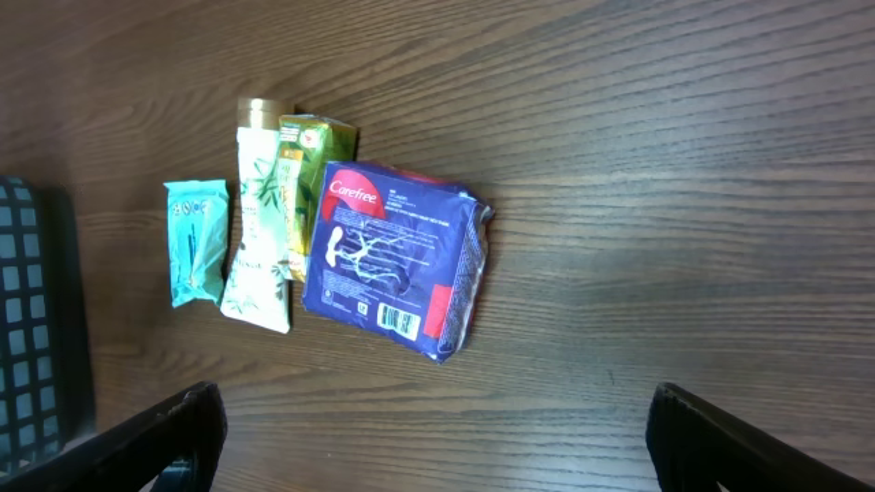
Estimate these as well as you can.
distance camera the packet at column 196, row 197
Report lengths in inches. Digits only.
17.4

Where is the packet at column 196, row 197 left-right relative to the gripper fingers, and how far, in inches?
left by 9.4

